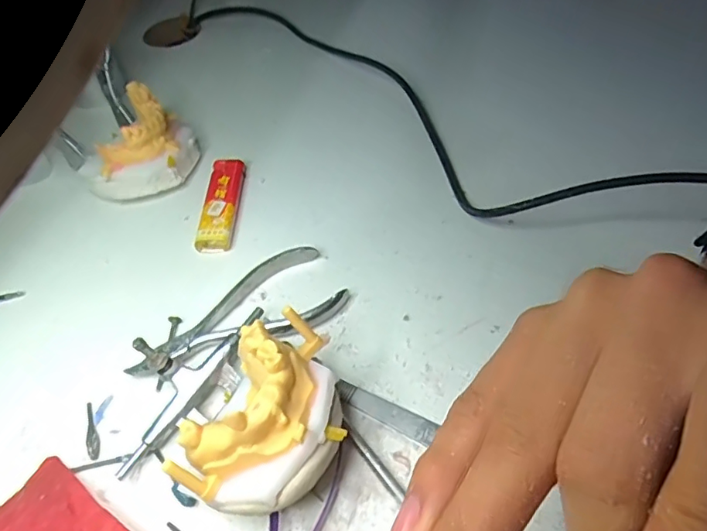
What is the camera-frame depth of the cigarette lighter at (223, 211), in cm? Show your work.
Opposite edges: (230, 159), (211, 252)
Actual size parallel to the image plane ≈ 6.4 cm
Size in pixels = √((230 - 211)² + (252 - 159)²) = 95 px
Focal length ≈ 530 px
Distance = focal length · actual size / size in pixels = 530 · 6.4 / 95 = 35.7 cm
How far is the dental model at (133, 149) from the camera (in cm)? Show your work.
Opposite edges: (153, 94), (95, 195)
Actual size parallel to the image plane ≈ 8.1 cm
Size in pixels = √((153 - 95)² + (195 - 94)²) = 116 px
Distance = focal length · actual size / size in pixels = 530 · 8.1 / 116 = 37.0 cm
